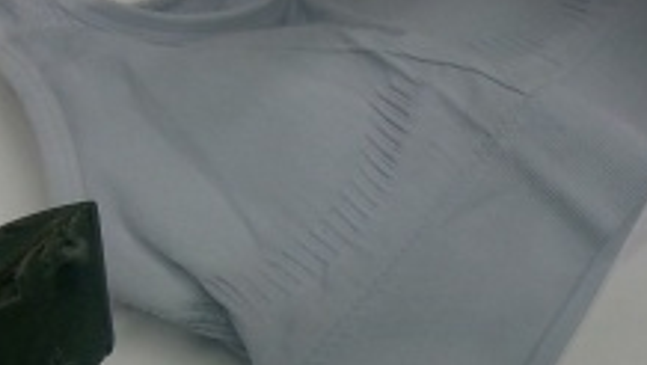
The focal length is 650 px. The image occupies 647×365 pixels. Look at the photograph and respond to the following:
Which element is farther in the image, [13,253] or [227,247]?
[227,247]

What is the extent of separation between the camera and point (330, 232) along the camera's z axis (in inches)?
8.60

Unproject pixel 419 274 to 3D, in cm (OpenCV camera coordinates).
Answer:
(3.3, 3.1, 21.5)

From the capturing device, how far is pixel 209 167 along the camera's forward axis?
23.2 centimetres

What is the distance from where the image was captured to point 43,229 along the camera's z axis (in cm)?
7.9

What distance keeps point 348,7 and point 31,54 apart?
0.14m

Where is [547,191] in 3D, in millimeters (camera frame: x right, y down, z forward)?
(83, 3, 232)

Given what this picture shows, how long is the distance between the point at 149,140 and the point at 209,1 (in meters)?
0.12

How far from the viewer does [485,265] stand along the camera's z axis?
0.728 feet

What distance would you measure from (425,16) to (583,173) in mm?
116

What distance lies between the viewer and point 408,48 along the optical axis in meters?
0.25

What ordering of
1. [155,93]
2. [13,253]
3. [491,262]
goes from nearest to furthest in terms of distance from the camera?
[13,253]
[491,262]
[155,93]

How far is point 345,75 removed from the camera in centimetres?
25.1

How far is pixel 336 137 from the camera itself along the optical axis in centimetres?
23.6

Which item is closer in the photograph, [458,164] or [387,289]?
[387,289]

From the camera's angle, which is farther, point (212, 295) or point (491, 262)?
point (491, 262)

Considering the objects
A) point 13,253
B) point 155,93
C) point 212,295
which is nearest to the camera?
point 13,253

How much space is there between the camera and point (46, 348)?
7.5 centimetres

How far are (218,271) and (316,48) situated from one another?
10.2cm

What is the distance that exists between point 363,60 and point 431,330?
0.358 ft

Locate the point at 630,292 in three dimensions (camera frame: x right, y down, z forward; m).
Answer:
(0.113, 0.040, 0.228)

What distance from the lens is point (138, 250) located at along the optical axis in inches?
8.33

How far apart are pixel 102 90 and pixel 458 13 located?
168 millimetres
